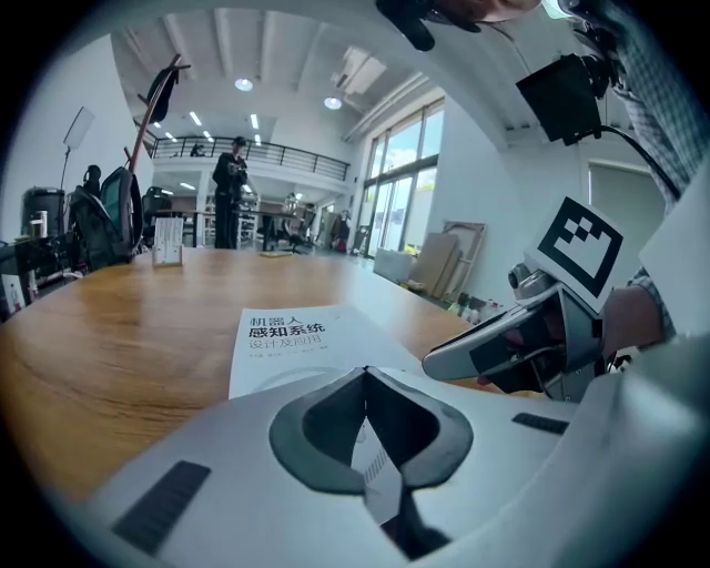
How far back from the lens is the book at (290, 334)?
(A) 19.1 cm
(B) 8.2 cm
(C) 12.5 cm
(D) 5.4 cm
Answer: (A)
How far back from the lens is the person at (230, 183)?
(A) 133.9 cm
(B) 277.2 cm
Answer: (A)
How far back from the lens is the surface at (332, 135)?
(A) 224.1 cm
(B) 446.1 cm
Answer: (B)
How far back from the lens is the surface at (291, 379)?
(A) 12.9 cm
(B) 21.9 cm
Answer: (A)
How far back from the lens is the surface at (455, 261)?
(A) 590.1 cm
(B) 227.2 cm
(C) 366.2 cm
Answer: (B)
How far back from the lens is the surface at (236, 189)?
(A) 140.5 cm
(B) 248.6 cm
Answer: (A)
